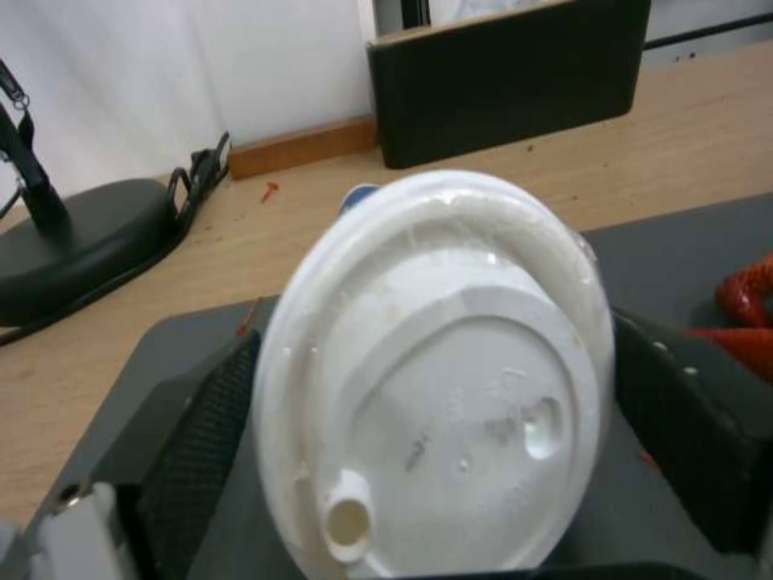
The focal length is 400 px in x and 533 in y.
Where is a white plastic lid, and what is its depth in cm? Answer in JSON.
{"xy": [433, 381], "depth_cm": 7.9}
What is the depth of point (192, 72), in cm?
41.3
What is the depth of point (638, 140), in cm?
30.6
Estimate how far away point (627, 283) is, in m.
0.194
